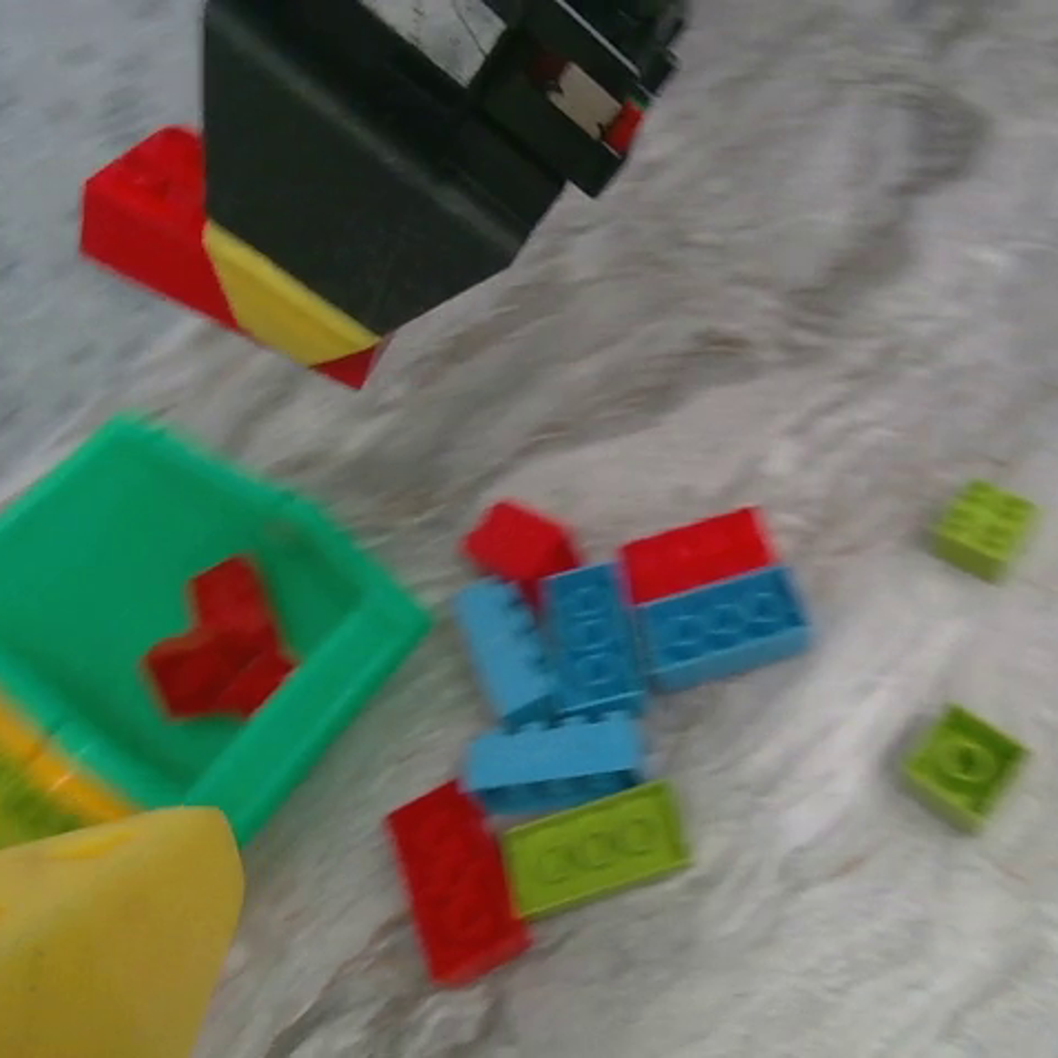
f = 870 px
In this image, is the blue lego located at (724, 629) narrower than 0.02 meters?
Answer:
no
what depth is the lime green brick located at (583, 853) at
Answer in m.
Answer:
0.313 meters
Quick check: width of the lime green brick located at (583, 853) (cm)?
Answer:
3.2 centimeters
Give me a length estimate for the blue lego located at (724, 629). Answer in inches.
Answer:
2.5 inches
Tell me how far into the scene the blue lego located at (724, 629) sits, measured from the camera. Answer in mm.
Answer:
338 millimeters
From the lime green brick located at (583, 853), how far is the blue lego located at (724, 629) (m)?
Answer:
0.098 meters
